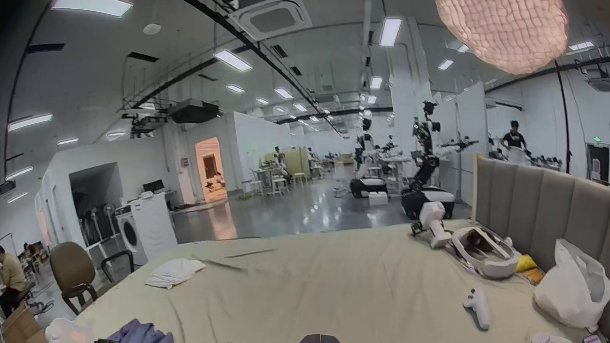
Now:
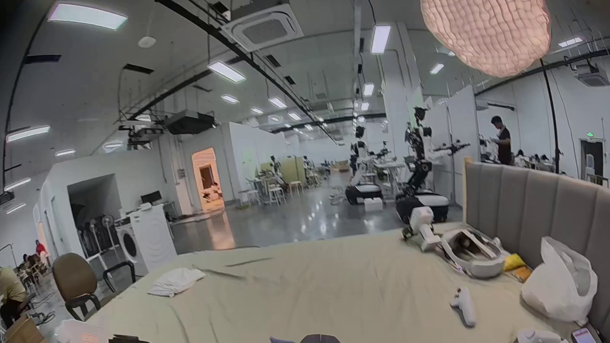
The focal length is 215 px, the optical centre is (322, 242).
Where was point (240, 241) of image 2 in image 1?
[242, 231]
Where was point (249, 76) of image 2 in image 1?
[256, 65]
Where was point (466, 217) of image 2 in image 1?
[475, 215]
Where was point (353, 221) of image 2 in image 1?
[357, 214]
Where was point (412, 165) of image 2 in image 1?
[420, 160]
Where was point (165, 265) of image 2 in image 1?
[164, 254]
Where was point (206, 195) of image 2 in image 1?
[209, 184]
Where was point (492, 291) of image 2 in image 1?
[505, 293]
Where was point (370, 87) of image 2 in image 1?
[378, 80]
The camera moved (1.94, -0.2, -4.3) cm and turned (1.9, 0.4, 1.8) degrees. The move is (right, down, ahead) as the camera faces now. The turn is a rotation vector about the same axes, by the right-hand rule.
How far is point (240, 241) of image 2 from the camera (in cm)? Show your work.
Match in image 1: (242, 231)
Lens distortion: small
Corrected for the turn = (242, 231) rotated by (-1.9, -0.4, -1.8) degrees = (240, 241)
Parallax in x = 240 - 240 = 0 px, too small to triangulate
Depth ≈ 318.1 cm
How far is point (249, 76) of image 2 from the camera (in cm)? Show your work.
Match in image 1: (256, 65)
Lens distortion: too large to triangulate
Depth ≈ 556.7 cm
